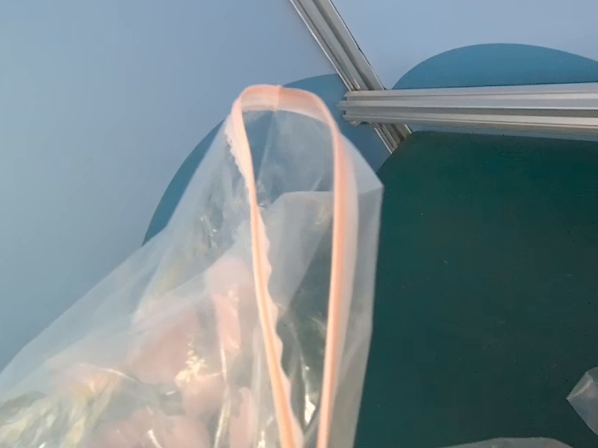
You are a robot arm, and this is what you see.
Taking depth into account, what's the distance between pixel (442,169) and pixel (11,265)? about 53.0 cm
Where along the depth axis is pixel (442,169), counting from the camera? about 61.0 cm
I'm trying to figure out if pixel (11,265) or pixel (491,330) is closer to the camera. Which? pixel (491,330)
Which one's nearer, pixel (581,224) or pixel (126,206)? pixel (581,224)
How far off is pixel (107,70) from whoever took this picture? about 57.2 cm
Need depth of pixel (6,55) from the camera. about 52.0 cm
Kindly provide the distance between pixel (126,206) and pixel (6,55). about 19.6 cm
